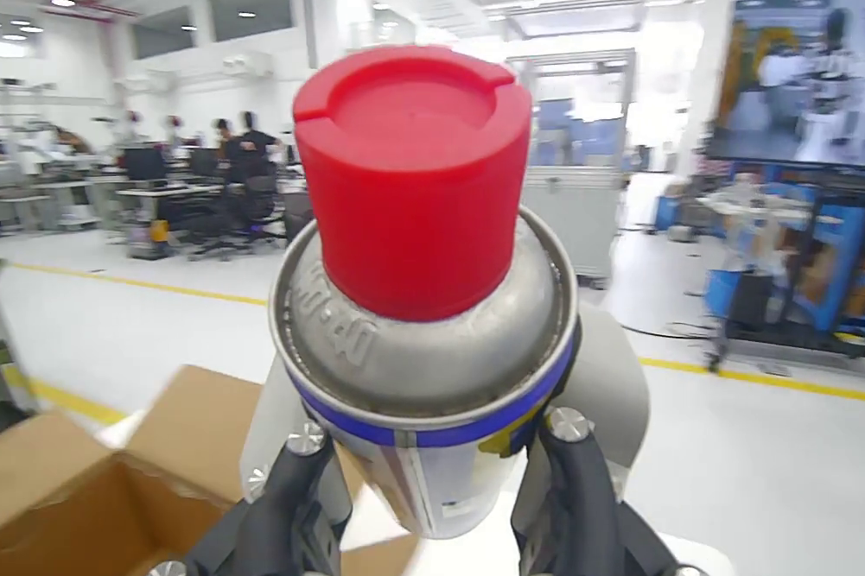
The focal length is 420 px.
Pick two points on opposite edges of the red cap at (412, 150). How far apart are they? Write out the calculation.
True span ~ 4.2 cm
Edges: (412, 46), (412, 321)
Apparent span = 321 - 46 = 275 px
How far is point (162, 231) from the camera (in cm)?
360.6
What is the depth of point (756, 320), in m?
2.19
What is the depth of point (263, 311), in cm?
277.2
